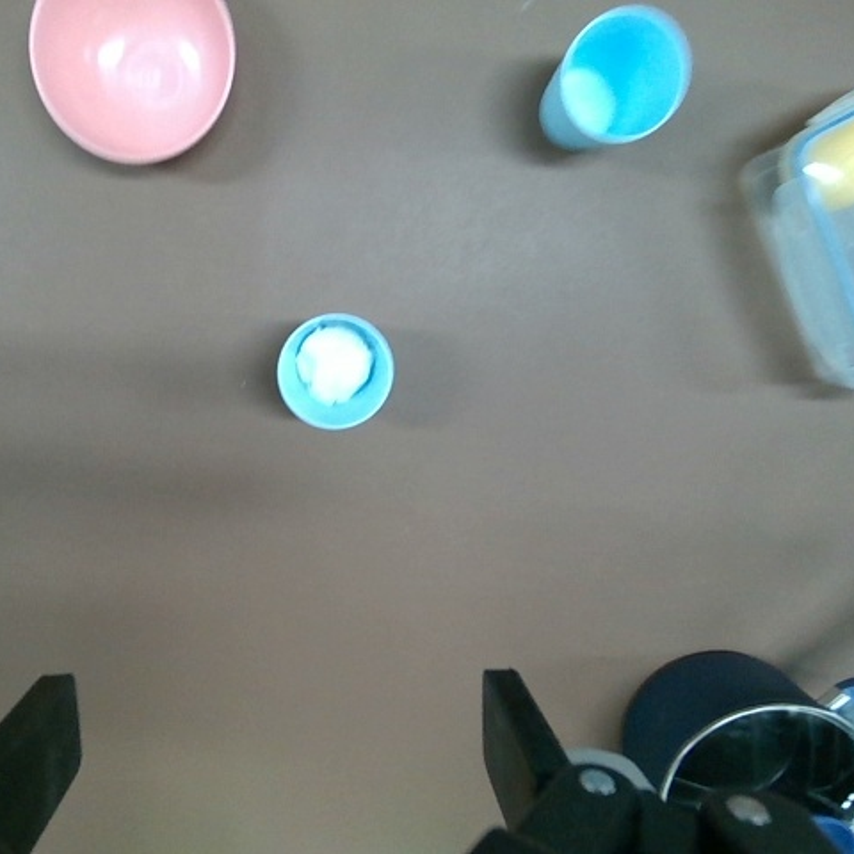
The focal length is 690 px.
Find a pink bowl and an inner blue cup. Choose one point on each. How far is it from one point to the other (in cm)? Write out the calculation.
Pink bowl: at (132, 75), depth ≈ 48.8 cm
Inner blue cup: at (330, 417), depth ≈ 52.3 cm
Difference in the image plane ≈ 28.2 cm
Depth difference = 52.3 - 48.8 = 3.5 cm
Total distance = √(difference in the image plane² + depth difference²) = √(28.2² + 3.5²) = 28.4 cm
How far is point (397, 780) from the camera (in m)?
0.62
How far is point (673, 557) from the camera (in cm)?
57.1
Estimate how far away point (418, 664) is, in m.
0.60
